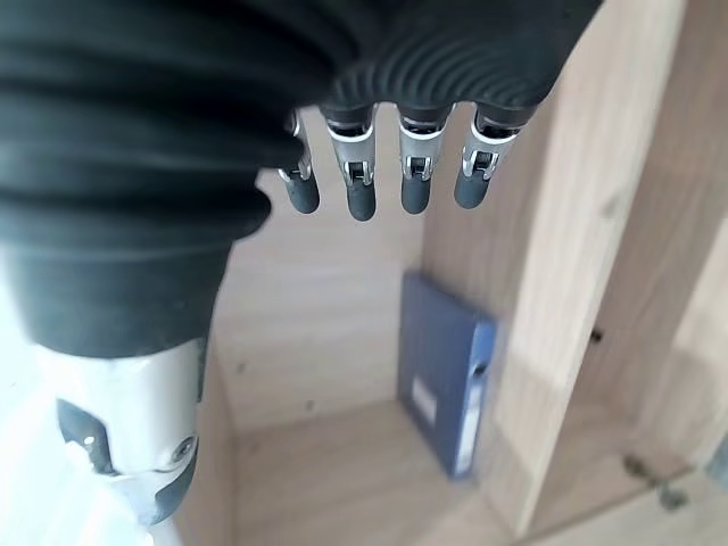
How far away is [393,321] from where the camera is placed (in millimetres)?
651

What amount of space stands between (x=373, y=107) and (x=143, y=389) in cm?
11.1

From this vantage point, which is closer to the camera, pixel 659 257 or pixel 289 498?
pixel 289 498

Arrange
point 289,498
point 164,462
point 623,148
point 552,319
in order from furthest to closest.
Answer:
1. point 289,498
2. point 552,319
3. point 623,148
4. point 164,462

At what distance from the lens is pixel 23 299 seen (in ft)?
0.20

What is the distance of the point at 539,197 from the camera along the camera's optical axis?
36.8 centimetres

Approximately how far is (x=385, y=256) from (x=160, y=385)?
0.53m

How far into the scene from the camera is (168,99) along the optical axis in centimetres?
4.8

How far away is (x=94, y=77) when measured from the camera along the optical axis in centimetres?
4.4

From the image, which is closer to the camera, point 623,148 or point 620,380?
point 623,148

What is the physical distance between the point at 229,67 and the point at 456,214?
19.30 inches

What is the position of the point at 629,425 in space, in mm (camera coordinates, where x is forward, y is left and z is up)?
(634, -505, -241)

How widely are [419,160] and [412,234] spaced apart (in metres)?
0.45

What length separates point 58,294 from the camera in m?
0.06

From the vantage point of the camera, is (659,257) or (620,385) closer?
(659,257)

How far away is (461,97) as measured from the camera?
0.08 metres

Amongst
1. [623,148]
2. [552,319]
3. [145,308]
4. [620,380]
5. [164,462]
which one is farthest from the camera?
[620,380]

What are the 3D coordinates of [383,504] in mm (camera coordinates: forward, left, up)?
(499, -53, -298)

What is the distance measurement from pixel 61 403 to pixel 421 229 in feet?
1.86

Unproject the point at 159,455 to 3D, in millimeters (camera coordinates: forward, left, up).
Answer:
(87, 45, -40)

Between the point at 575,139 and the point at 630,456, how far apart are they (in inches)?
21.47

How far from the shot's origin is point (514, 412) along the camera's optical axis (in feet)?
1.45

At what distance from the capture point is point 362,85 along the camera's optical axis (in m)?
0.07
